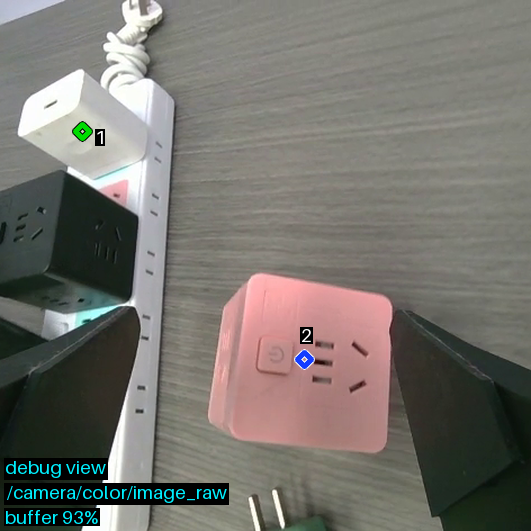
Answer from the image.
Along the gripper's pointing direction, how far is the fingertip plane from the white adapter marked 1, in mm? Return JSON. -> {"answer_mm": 149}
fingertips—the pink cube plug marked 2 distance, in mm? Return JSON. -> {"answer_mm": 23}
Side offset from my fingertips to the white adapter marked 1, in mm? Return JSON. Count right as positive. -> {"right_mm": -111}
